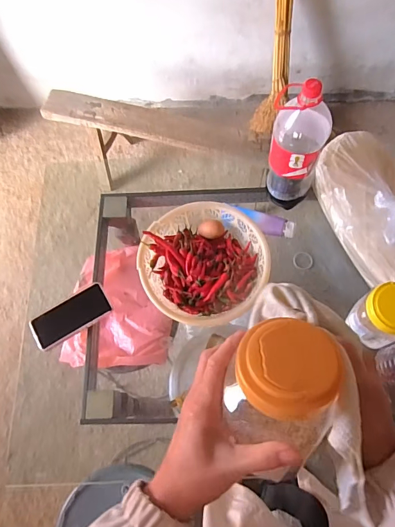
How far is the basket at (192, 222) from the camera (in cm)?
84.1
